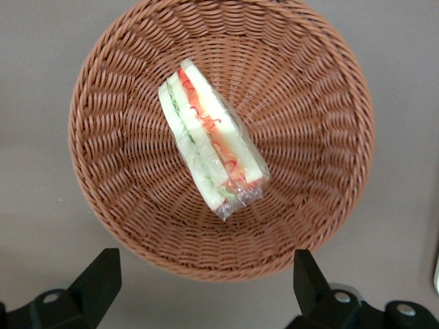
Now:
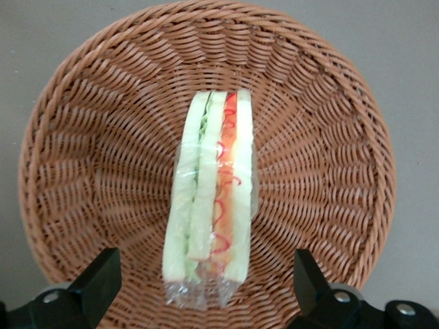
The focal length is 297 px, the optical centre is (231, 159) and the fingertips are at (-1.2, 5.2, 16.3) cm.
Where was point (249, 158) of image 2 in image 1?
[216, 100]
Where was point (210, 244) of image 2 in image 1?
[224, 170]
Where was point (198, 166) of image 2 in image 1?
[188, 132]
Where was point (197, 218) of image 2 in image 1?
[207, 161]
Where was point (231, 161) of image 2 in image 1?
[204, 112]
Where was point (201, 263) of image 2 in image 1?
[227, 184]
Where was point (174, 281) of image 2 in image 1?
[219, 206]
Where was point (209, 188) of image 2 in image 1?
[204, 139]
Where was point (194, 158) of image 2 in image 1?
[183, 129]
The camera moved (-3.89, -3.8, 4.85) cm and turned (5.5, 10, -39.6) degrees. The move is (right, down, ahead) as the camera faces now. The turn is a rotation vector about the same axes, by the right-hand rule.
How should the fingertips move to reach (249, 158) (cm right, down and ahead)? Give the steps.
Match in image 1: (216, 100)
Lens distortion: small
Corrected for the turn = (216, 100) rotated by (-5.5, -10, 39.6) degrees = (200, 113)
Shift in x = 200 - 249 = -49 px
Pixels from centre = 200 - 231 = -31 px
Depth = (focal length · move right - pixels from centre · move ahead) / shift = (297 · (-3.89) - (-31) · 4.85) / (-49) = (-1155.33 - (-150.35)) / (-49) = -1004.98 / (-49) = 20.5 cm
Right of the camera = (x - centre x) · depth / focal length = (249 - 231) · 20.5 / 297 = 1.2 cm
Down from the camera = (y - centre y) · depth / focal length = (158 - 159) · 20.5 / 297 = -0.1 cm
From the fingertips = (right, down, depth) - fingertips = (1.2, -0.1, 20.5) - (-1.2, 5.2, 16.3) = (2.4, -5.3, 4.2) cm
Between the fingers? no
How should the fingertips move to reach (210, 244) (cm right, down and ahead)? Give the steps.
Match in image 1: (224, 170)
Lens distortion: small
Corrected for the turn = (224, 170) rotated by (-5.5, -10, 39.6) degrees = (160, 172)
Shift in y = 172 - 244 = -72 px
Pixels from centre = 172 - 159 = 13 px
Depth = (focal length · move down - pixels from centre · move ahead) / shift = (297 · (-3.8) - 13 · 4.85) / (-72) = (-1128.6 - 63.05) / (-72) = -1191.65 / (-72) = 16.6 cm
Right of the camera = (x - centre x) · depth / focal length = (210 - 231) · 16.6 / 297 = -1.2 cm
Down from the camera = (y - centre y) · depth / focal length = (244 - 159) · 16.6 / 297 = 4.8 cm
From the fingertips = (right, down, depth) - fingertips = (-1.2, 4.8, 16.6) - (-1.2, 5.2, 16.3) = (0.0, -0.4, 0.3) cm
Between the fingers? yes
